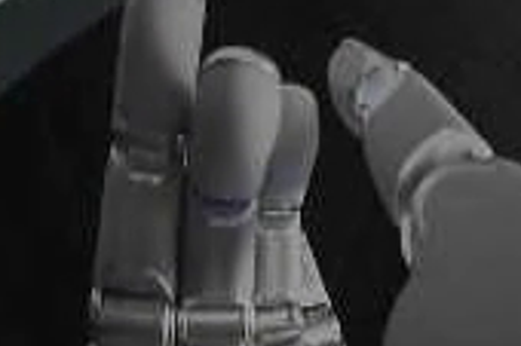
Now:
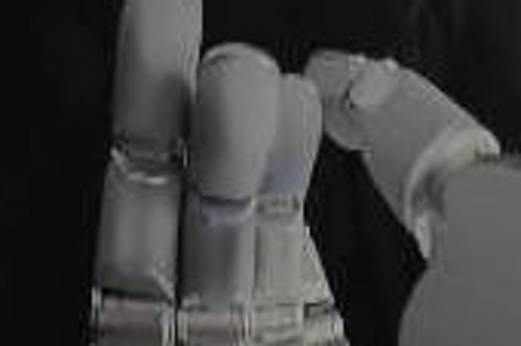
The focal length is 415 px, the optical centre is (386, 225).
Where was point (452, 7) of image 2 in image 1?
[368, 270]
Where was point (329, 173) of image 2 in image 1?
out of view
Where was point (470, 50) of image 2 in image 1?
[389, 310]
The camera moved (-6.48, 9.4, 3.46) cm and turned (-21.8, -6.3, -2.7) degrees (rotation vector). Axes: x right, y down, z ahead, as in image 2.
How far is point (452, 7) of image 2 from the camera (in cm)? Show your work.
Match in image 1: (368, 270)
Lens distortion: too large to triangulate
Estimated depth ≈ 72.1 cm
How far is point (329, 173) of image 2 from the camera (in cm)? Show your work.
Match in image 1: out of view, so can't triangulate
Estimated depth ≈ 59.2 cm
